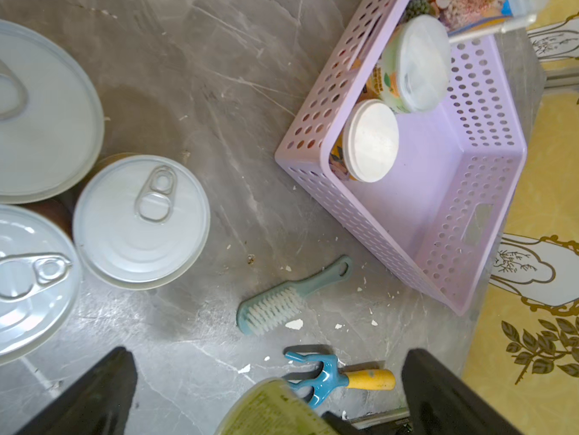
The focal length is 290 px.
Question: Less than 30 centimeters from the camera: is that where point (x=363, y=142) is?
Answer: yes

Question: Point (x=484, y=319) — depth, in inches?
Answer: Around 29.4 inches.

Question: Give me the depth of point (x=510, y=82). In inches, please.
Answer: The depth is 23.0 inches.

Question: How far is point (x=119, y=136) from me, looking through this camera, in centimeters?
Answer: 19.4 centimeters from the camera.

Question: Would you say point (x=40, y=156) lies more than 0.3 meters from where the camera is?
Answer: no

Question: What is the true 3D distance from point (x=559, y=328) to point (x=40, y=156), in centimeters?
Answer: About 89.4 centimeters.

